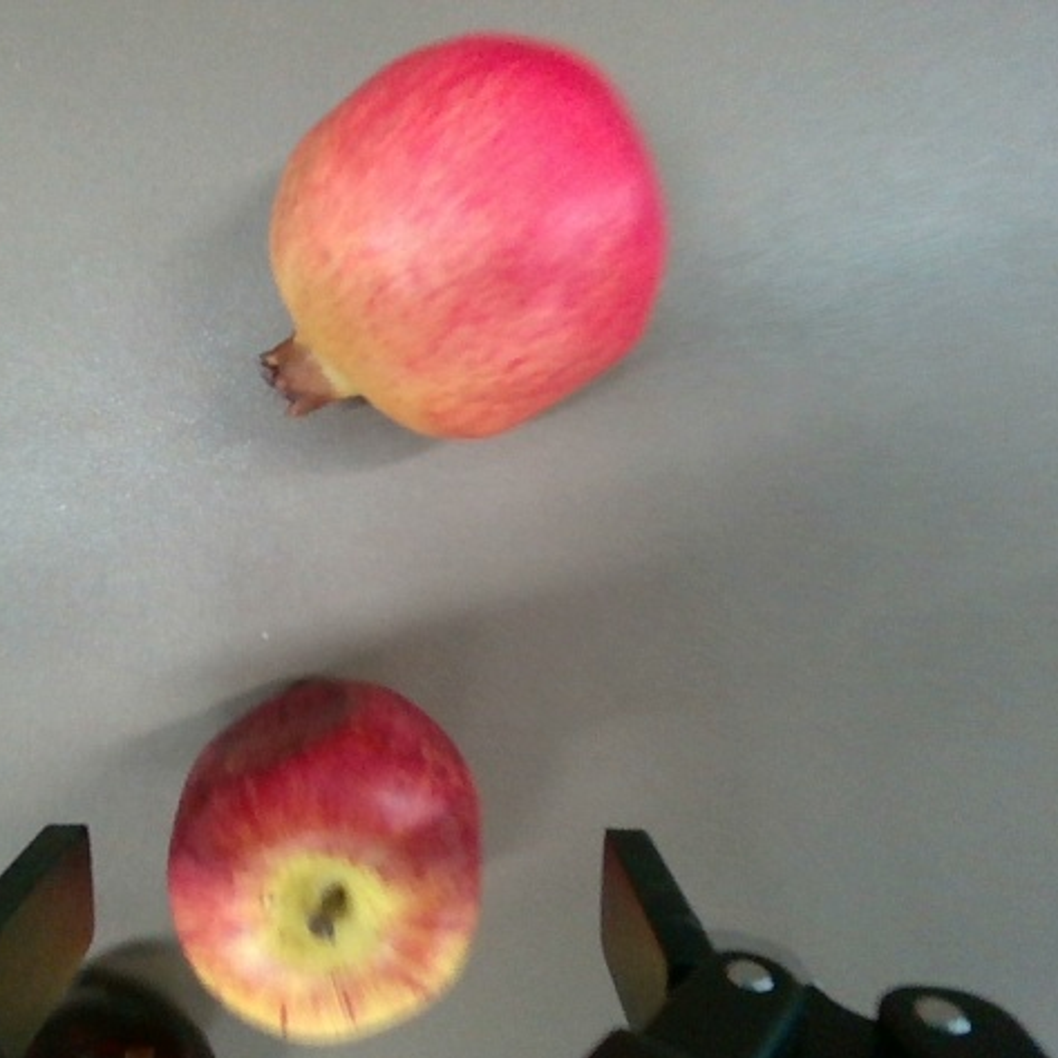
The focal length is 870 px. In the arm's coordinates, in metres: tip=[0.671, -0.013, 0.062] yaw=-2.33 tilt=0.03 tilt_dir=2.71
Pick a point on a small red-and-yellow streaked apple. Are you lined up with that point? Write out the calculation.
Small red-and-yellow streaked apple: at (329, 860)
Spot straight below the gripper: (347, 864)
Error right in the image ≈ -0.003 m
Error up in the image ≈ 0.001 m
Image right, in the arm's axes = (cos(yaw), sin(yaw)) = (cos(-2.33), sin(-2.33)) = (-0.688, -0.725)
Image up, in the arm's axes = (-sin(yaw), cos(yaw)) = (0.725, -0.688)
Move = error right * image right + error up * image up = -0.003 * (-0.688, -0.725) + 0.001 * (0.725, -0.688) = (0.003, 0.001) m
Target = tip + move = (0.671, -0.013) + (0.003, 0.001) = (0.674, -0.012) m
Distance to move = sqrt(0.003^2 + 0.001^2) = 0.003 m
Lined up (within 0.02 m)? 0.003 < 0.02, so yes
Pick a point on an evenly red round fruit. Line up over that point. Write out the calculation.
Evenly red round fruit: at (466, 231)
Spot straight below the gripper: (347, 864)
Error right in the image ≈ 0.024 m
Error up in the image ≈ 0.115 m
Image right, in the arm's axes = (cos(yaw), sin(yaw)) = (cos(-2.33), sin(-2.33)) = (-0.688, -0.725)
Image up, in the arm's axes = (-sin(yaw), cos(yaw)) = (0.725, -0.688)
Move = error right * image right + error up * image up = 0.024 * (-0.688, -0.725) + 0.115 * (0.725, -0.688) = (0.067, -0.097) m
Target = tip + move = (0.671, -0.013) + (0.067, -0.097) = (0.738, -0.110) m
Distance to move = sqrt(0.067^2 + (-0.097)^2) = 0.118 m
Lined up to begin with (within 0.02 m)? 0.118 >= 0.02, so no
